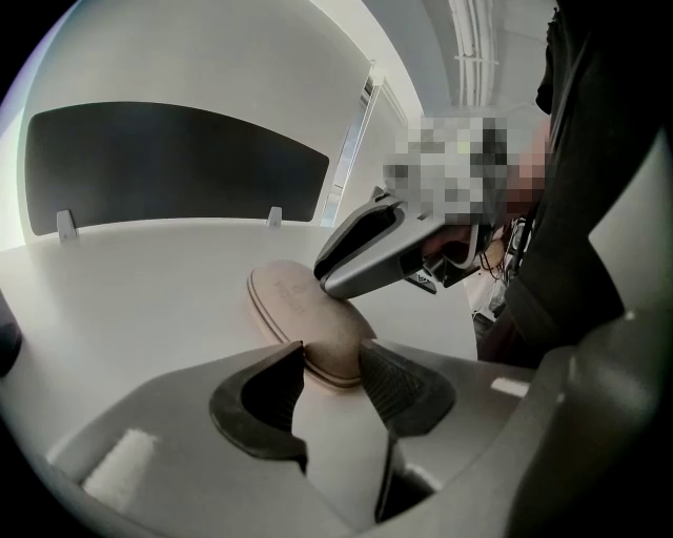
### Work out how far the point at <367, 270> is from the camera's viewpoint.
Close to 10.3 centimeters.

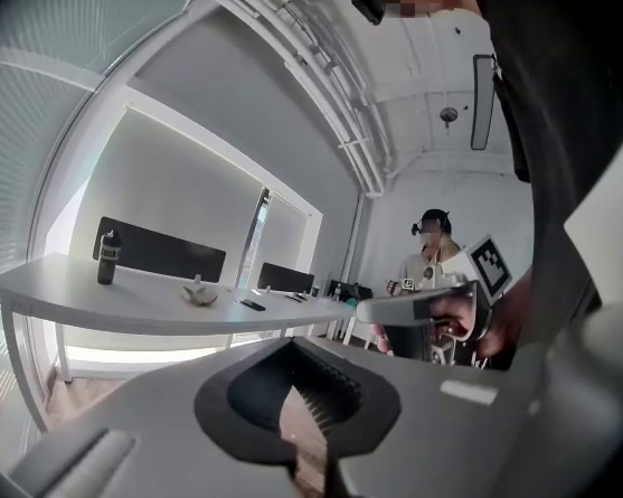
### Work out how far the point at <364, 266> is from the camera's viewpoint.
Close to 328.9 centimeters.

